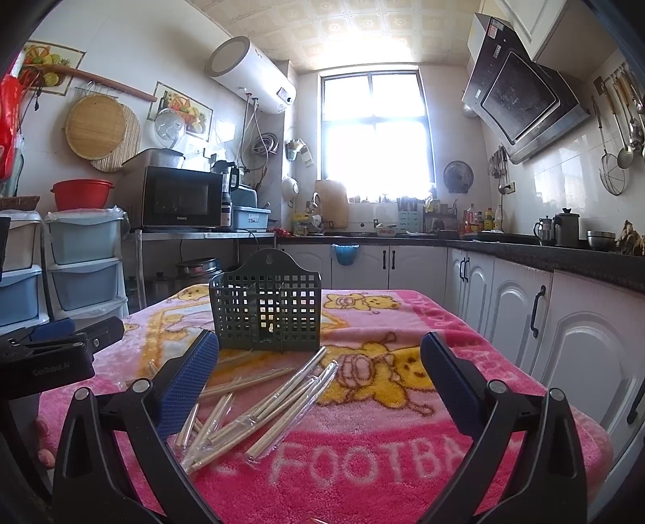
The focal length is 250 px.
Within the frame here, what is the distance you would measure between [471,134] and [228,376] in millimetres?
2583

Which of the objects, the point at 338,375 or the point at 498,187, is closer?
the point at 338,375

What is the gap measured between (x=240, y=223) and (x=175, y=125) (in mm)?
791

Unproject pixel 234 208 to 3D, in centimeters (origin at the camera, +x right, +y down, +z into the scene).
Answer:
(-52.8, -35.2, 144.7)

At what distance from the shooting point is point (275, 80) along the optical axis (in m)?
1.590

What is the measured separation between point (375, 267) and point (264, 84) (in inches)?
65.95

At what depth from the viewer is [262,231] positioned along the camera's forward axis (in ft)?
5.902

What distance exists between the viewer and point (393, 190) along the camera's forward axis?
219.1cm

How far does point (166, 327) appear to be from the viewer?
0.445m

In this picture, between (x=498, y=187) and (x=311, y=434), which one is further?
(x=498, y=187)

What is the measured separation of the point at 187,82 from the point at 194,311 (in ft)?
5.399

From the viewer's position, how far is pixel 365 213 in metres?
2.229

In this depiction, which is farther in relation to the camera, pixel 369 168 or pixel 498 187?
pixel 369 168

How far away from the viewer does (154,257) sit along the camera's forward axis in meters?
1.191

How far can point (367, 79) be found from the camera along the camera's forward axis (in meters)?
2.174

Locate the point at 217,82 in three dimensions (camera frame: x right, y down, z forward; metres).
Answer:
(-0.828, -1.472, 1.458)

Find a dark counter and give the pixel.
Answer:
[566, 257]

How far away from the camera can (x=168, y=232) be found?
0.902m
